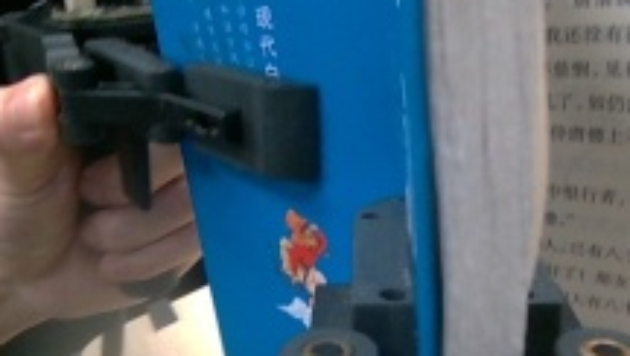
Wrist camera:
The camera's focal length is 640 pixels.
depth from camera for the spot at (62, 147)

218mm

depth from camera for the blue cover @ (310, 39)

144mm

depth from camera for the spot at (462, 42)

68mm

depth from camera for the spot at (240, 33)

164mm

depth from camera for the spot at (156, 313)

582mm

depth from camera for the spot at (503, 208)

70mm

